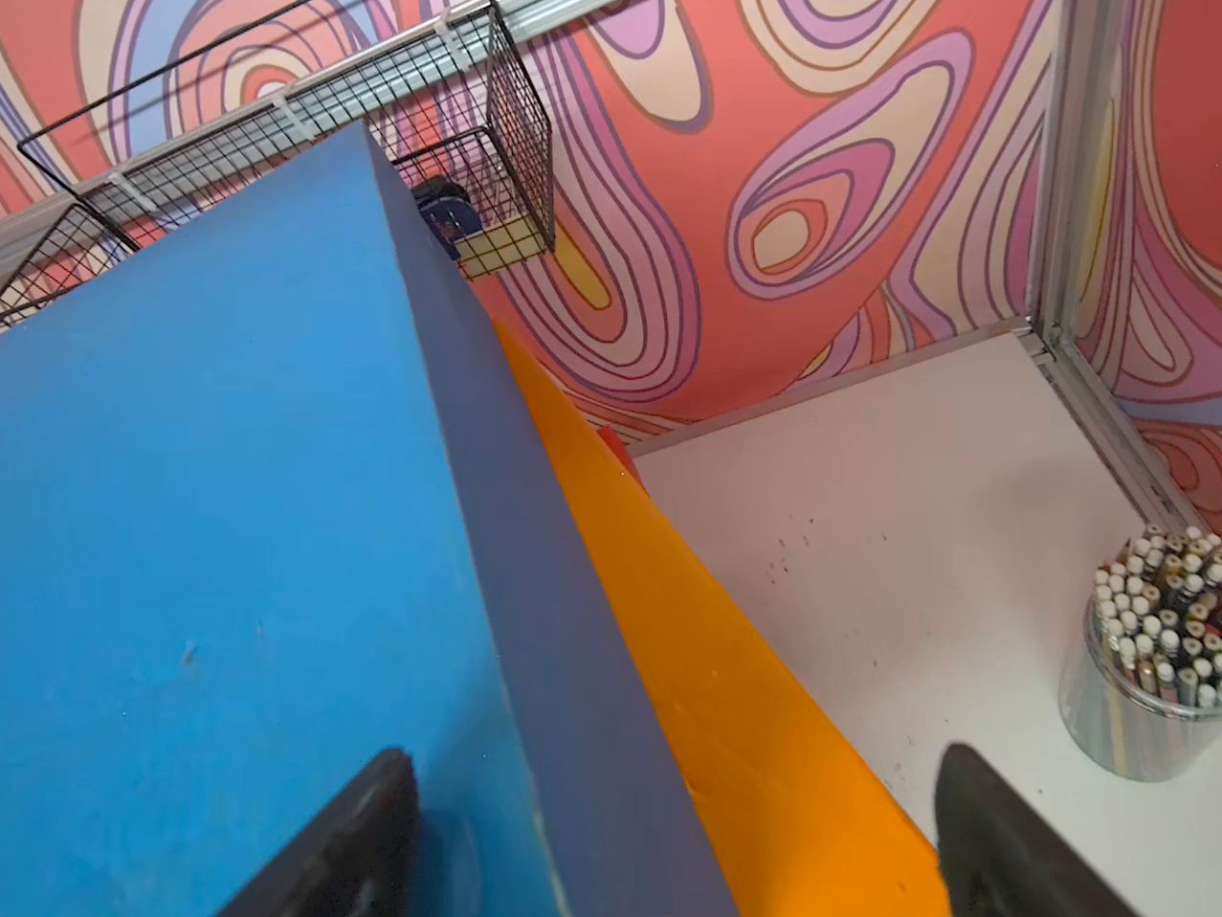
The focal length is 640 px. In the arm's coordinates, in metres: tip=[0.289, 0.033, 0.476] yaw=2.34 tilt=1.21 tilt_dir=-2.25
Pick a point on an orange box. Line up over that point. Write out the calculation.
Orange box: at (747, 766)
Going straight down, the gripper lands at: (811, 898)
Offset right in the image ≈ -0.015 m
Offset up in the image ≈ 0.032 m
Image right, in the arm's axes = (cos(yaw), sin(yaw)) = (cos(2.34), sin(2.34)) = (-0.696, 0.718)
Image up, in the arm's axes = (-sin(yaw), cos(yaw)) = (-0.718, -0.696)
Move = offset right × image right + offset up × image up = -0.015 × (-0.696, 0.718) + 0.032 × (-0.718, -0.696) = (-0.013, -0.033) m
Target = tip + move = (0.289, 0.033) + (-0.013, -0.033) = (0.276, 0.000) m
Distance to move = √((-0.013)² + (-0.033)²) = 0.035 m
Lined up already (within 0.02 m)? 0.035 ≥ 0.02, so no
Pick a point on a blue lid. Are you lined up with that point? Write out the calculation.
Blue lid: at (93, 588)
Going straight down, the gripper lands at: (811, 898)
Offset right in the image ≈ -0.152 m
Offset up in the image ≈ 0.048 m
Image right, in the arm's axes = (cos(yaw), sin(yaw)) = (cos(2.34), sin(2.34)) = (-0.696, 0.718)
Image up, in the arm's axes = (-sin(yaw), cos(yaw)) = (-0.718, -0.696)
Move = offset right × image right + offset up × image up = -0.152 × (-0.696, 0.718) + 0.048 × (-0.718, -0.696) = (0.071, -0.143) m
Target = tip + move = (0.289, 0.033) + (0.071, -0.143) = (0.360, -0.110) m
Distance to move = √(0.071² + (-0.143)²) = 0.160 m
Lined up (within 0.02 m)? 0.160 ≥ 0.02, so no
